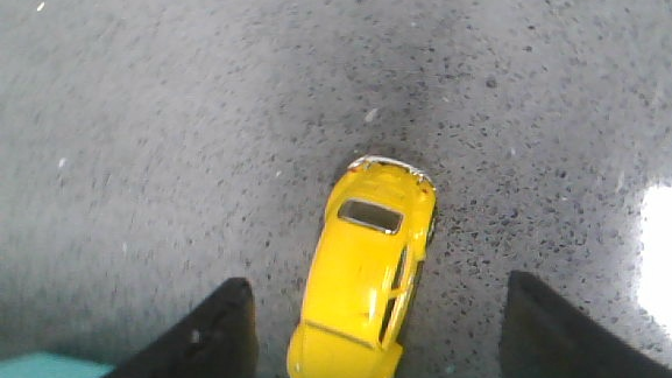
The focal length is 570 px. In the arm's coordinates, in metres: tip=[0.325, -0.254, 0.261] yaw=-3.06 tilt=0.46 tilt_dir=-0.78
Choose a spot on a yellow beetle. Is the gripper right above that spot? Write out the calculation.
Yellow beetle: pixel (345, 352)
Going straight down, the gripper lands at: (460, 255)
Offset right in the image ≈ -0.039 m
Offset up in the image ≈ -0.036 m
Image right, in the arm's axes = (cos(yaw), sin(yaw)) = (cos(-3.06), sin(-3.06)) = (-0.997, -0.082)
Image up, in the arm's axes = (-sin(yaw), cos(yaw)) = (0.082, -0.997)
Move = offset right × image right + offset up × image up = -0.039 × (-0.997, -0.082) + (-0.036) × (0.082, -0.997) = (0.036, 0.039) m
New position = tip + move = (0.325, -0.254) + (0.036, 0.039) = (0.361, -0.215) m
Length of the move = √(0.036² + 0.039²) = 0.053 m
Lined up (within 0.02 m)? 0.053 ≥ 0.02, so no
